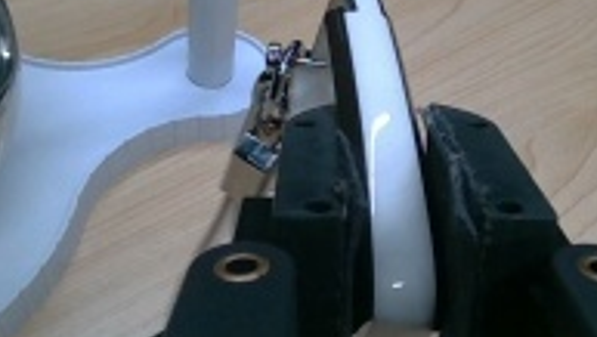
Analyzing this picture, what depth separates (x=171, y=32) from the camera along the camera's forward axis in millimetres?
329

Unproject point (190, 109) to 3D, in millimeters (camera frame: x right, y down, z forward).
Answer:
(-45, -25, 280)

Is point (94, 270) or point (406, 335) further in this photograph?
point (94, 270)

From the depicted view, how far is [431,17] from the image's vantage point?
0.358m

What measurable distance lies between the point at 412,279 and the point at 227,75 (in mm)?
215

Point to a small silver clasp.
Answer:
(267, 125)

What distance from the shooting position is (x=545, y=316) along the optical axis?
0.074m

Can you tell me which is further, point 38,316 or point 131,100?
point 131,100

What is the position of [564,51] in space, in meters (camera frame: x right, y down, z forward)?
(0.142, -0.063, 0.351)

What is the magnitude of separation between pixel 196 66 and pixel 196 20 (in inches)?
0.96

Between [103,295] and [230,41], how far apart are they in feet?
0.364

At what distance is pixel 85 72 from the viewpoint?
11.34 inches

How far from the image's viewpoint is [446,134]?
95mm

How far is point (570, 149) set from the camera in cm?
30.5

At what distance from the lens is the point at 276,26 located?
340mm

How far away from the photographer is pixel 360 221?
0.292ft

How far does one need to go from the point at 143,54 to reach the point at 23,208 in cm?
9.0
